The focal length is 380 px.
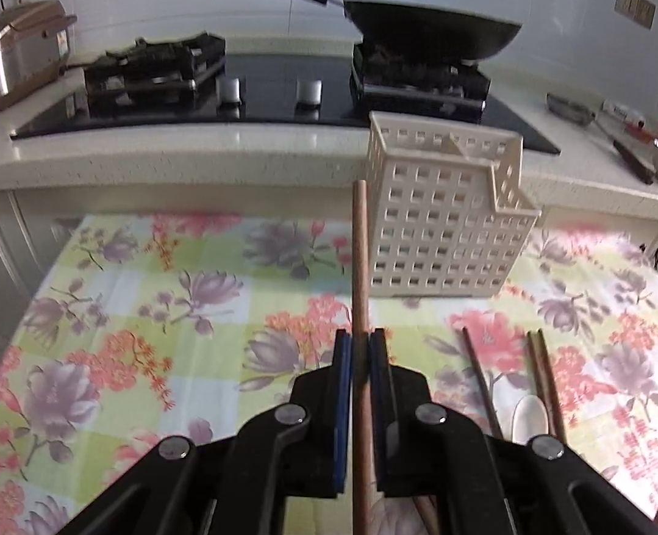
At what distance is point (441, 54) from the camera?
1.569ft

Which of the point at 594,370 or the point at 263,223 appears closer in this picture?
the point at 594,370

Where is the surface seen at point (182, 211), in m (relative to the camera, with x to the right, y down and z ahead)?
(-0.176, -0.064, 0.422)

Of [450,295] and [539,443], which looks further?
[450,295]

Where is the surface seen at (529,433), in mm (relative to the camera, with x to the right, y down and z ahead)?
(153, 132, 243)

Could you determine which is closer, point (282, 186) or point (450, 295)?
point (450, 295)

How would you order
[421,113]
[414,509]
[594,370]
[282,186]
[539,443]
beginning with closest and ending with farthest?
[539,443], [414,509], [594,370], [282,186], [421,113]

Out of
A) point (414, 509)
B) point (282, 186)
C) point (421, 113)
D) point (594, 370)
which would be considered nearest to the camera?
point (414, 509)

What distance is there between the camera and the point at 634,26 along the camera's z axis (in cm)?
66.4

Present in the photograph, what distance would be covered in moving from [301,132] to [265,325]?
21.3 centimetres

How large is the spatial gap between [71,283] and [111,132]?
189 mm

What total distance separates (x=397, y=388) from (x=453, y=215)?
0.752 feet

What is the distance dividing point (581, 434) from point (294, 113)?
0.447 meters

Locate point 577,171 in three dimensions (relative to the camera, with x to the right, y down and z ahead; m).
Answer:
(0.323, -0.124, 0.402)

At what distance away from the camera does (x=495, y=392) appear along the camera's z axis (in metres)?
0.274

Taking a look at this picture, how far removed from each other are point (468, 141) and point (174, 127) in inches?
12.78

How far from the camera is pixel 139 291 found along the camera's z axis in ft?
1.079

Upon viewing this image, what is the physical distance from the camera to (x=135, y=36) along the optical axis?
0.733 metres

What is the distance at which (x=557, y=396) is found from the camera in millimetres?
263

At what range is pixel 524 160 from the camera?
398 millimetres

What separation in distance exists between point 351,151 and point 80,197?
1.129ft

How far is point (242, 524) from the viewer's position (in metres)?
0.046

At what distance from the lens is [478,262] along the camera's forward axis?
0.321 metres
